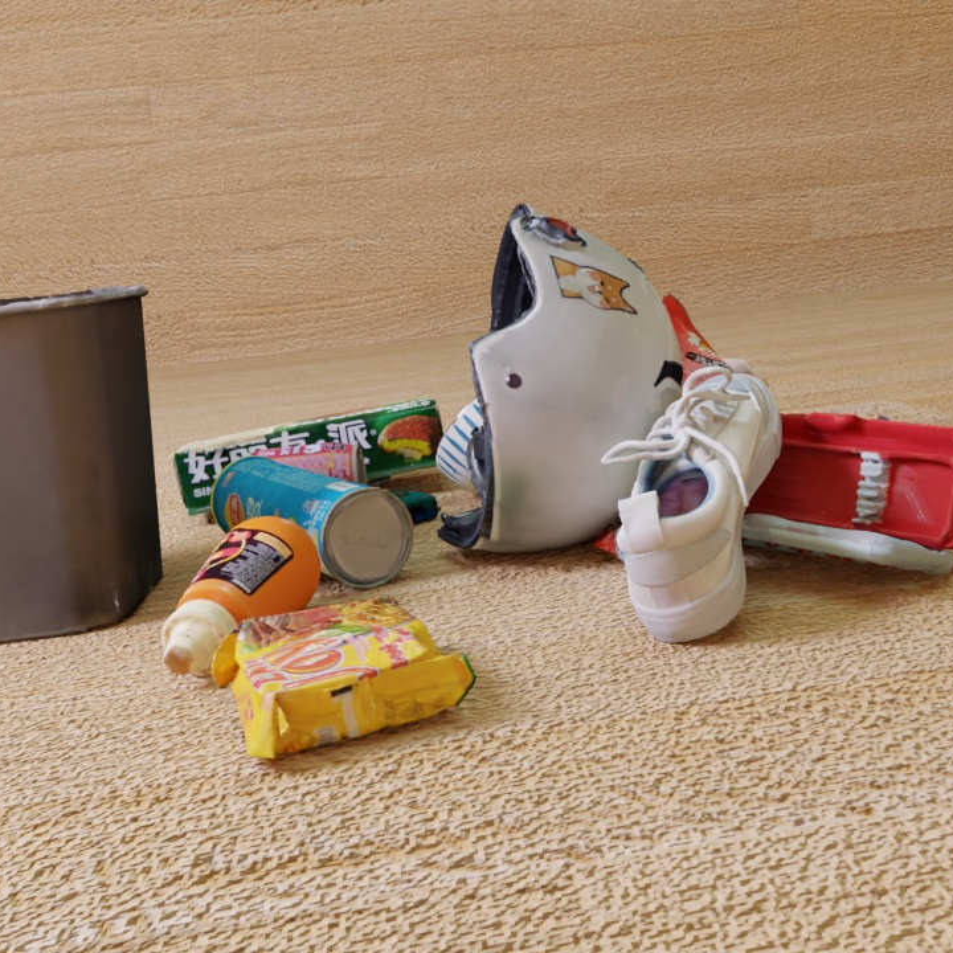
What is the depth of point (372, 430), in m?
1.10
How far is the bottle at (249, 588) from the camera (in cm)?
72.0
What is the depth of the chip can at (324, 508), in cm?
89.7
